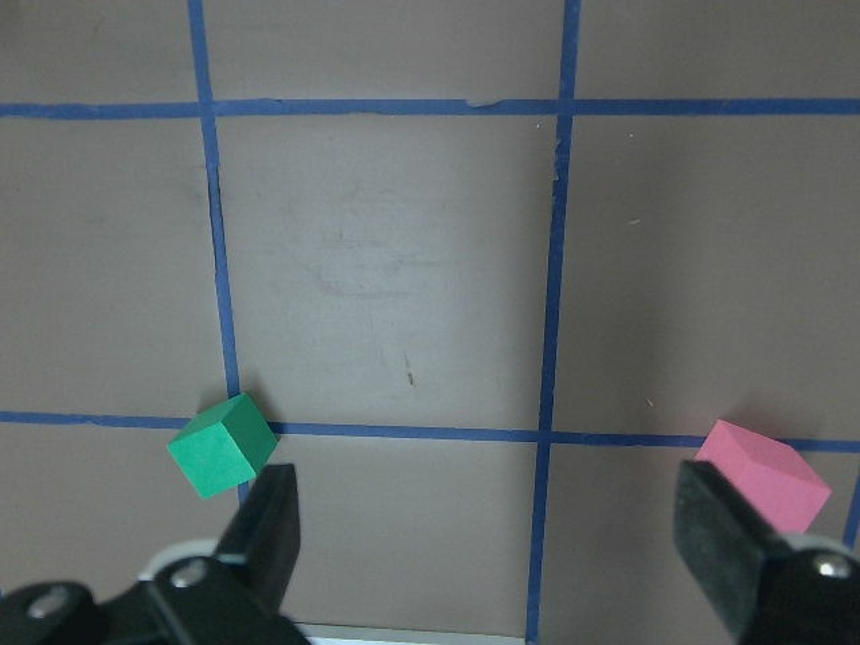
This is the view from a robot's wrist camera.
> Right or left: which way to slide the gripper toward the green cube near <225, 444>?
left
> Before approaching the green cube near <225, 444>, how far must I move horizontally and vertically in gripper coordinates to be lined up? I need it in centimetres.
16.8 to the left; 10.4 down
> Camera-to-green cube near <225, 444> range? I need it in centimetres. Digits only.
44.0
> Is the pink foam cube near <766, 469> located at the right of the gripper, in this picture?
yes
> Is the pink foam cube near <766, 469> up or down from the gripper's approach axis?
down
